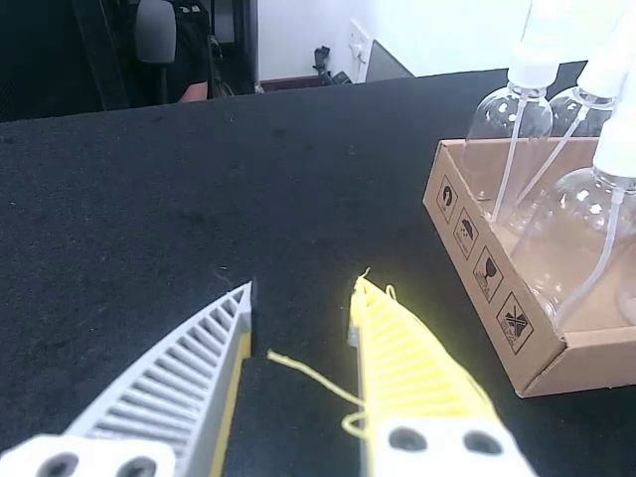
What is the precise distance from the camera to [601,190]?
0.580ft

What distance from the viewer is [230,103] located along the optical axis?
43.9 centimetres

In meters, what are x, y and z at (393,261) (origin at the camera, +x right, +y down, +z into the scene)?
(0.058, 0.020, 0.299)

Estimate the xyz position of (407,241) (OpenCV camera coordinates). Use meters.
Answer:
(0.071, 0.007, 0.314)

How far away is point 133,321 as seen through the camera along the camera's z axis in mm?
253

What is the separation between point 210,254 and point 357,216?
0.110 metres

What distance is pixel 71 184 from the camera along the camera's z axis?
1.096 feet

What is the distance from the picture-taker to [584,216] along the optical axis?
18.7cm

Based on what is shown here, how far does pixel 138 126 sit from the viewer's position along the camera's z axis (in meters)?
0.398

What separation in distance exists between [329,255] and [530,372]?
5.38 inches

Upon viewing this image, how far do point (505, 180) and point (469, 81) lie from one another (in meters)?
0.294

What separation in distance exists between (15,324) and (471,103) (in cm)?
43.5

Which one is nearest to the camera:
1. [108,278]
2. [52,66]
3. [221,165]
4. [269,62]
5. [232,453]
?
[232,453]

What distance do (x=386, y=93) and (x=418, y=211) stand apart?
7.35 inches

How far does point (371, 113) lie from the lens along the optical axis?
0.441 metres

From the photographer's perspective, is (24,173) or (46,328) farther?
(24,173)

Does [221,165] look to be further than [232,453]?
Yes

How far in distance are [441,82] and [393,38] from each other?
765 mm

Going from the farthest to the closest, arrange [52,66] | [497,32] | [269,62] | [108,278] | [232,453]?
[269,62], [497,32], [52,66], [108,278], [232,453]

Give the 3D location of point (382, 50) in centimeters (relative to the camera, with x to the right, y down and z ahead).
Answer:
(19.6, -46.3, 115.4)

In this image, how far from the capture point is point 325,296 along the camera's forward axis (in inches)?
10.84

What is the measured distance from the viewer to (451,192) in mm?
278

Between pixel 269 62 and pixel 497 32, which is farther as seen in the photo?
pixel 269 62
